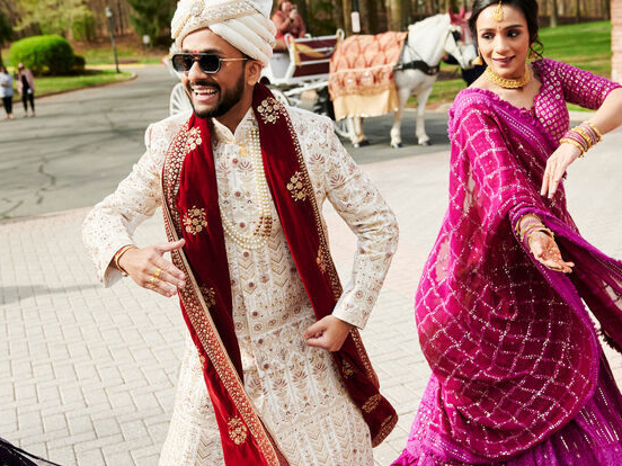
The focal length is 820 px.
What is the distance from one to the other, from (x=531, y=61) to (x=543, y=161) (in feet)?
1.29

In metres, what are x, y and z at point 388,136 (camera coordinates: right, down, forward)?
(1.38, -1.71, 14.55)

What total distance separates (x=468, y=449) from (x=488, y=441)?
0.09 metres

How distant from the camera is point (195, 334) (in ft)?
8.02

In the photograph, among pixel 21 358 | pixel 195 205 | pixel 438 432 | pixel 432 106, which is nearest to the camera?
pixel 195 205

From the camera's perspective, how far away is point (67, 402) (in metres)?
4.66

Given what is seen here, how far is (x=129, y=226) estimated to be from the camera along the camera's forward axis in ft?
8.18

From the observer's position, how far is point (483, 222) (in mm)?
2749

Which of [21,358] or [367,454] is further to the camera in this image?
[21,358]

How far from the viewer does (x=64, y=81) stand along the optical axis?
3299 cm

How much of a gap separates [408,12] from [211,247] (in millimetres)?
17520

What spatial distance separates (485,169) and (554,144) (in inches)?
11.7

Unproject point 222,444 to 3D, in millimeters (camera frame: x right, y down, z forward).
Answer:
(-262, 629, 2454)

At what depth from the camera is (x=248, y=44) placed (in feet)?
7.79

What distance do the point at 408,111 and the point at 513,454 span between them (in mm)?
14130

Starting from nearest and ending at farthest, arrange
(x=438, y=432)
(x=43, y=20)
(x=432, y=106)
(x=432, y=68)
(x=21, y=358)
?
(x=438, y=432) → (x=21, y=358) → (x=432, y=68) → (x=432, y=106) → (x=43, y=20)

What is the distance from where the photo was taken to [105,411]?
4.47 m

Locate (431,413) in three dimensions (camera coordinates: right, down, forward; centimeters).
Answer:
(46, 69, 309)

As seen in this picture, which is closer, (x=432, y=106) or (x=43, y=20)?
(x=432, y=106)

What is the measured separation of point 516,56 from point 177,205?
1.26 metres

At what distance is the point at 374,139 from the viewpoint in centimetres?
1443

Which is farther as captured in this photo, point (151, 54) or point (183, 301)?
point (151, 54)

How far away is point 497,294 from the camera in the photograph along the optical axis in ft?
9.28
